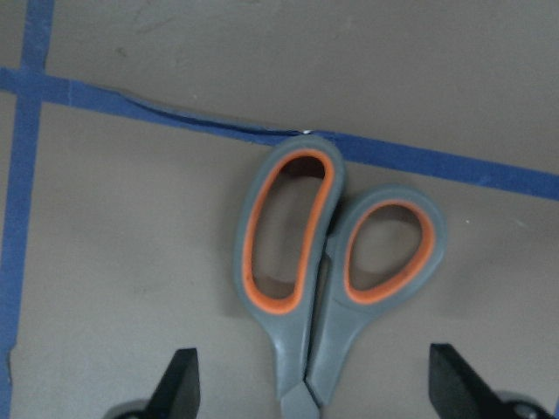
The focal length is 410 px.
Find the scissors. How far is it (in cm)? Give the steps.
Location: (307, 371)
Edge pixels: (240, 216), (371, 320)
Apparent span = sqrt((371 - 240)^2 + (320 - 216)^2) = 167 px
Physical span: about 6.6 cm
Depth = focal length * physical span / apparent span = 410 * 6.6 / 167 = 16.2 cm
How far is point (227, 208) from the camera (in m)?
0.16
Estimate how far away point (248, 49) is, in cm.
15.2
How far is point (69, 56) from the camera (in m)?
0.15
